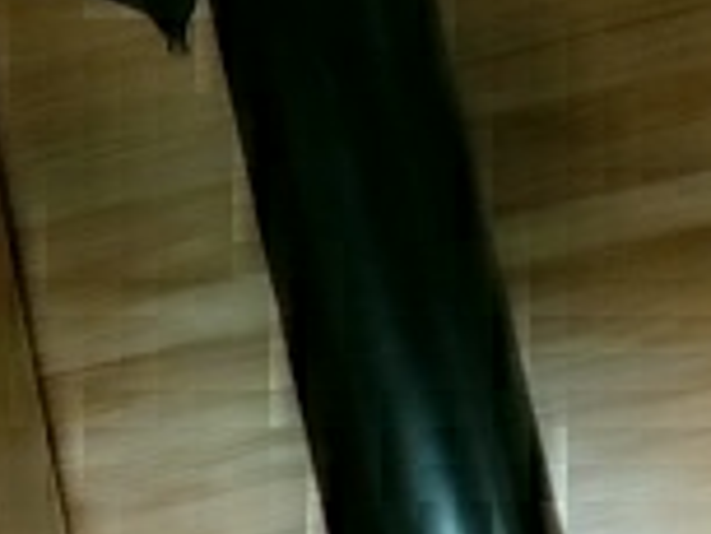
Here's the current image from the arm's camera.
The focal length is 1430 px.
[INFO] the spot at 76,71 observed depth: 208 millimetres
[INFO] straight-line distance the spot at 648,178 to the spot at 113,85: 77 millimetres
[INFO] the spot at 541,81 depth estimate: 205 millimetres
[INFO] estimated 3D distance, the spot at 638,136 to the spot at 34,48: 87 millimetres
